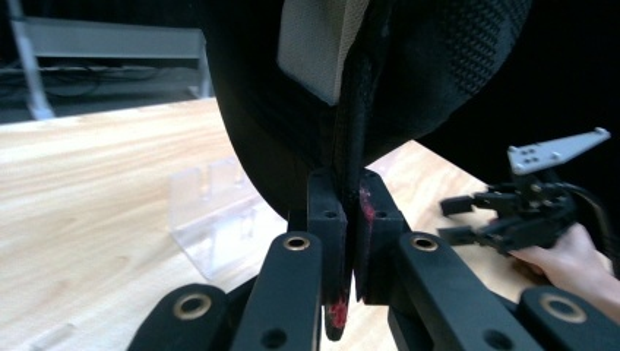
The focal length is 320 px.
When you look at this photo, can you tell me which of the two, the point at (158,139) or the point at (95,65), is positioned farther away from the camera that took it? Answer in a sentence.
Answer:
In this photo, of the point at (158,139) and the point at (95,65), the more distant one is the point at (95,65).
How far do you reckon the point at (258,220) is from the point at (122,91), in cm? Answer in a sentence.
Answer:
The point at (122,91) lies at a distance from the point at (258,220) of about 177.3 cm.
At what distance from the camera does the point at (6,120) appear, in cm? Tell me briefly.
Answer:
The depth at the point at (6,120) is 125.8 cm.
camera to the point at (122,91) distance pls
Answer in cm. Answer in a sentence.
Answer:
As far as I can tell, the point at (122,91) is 167.9 cm from the camera.
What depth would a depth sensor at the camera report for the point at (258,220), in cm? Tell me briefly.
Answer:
The point at (258,220) is at a depth of 26.9 cm.
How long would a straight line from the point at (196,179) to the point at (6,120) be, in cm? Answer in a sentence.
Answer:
Measured in 3D, the distance from the point at (196,179) to the point at (6,120) is 149.8 cm.
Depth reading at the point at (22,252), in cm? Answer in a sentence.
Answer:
Along the camera's viewing axis, the point at (22,252) is 24.5 cm out.
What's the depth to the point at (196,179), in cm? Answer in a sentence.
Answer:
Looking through the camera, the point at (196,179) is about 27.9 cm away.
